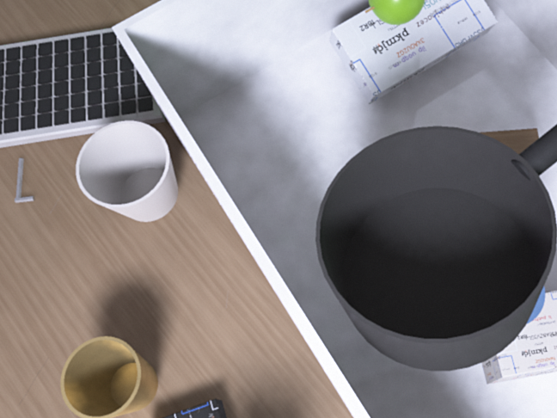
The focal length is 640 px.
Question: What's the range from the camera to the point at (332, 175), in centimeters?
Answer: 67.9 centimetres

Question: farther from camera: the point at (500, 324) than the keyboard seen at (37, 92)?
Answer: No

Question: Taking the point at (384, 271) as the closer one, how much farther is the hex key seen at (19, 185), in centimeters?
Answer: 17.8 centimetres

Question: What is the depth value of the box seen at (410, 43), in centimeters?
Answer: 67.7 centimetres

Question: Does the camera see the point at (129, 7) from a shorter distance than the point at (409, 299)?
Answer: No

Question: What depth does the camera see the point at (248, 400) at, in centimeters?
Answer: 61.3 centimetres

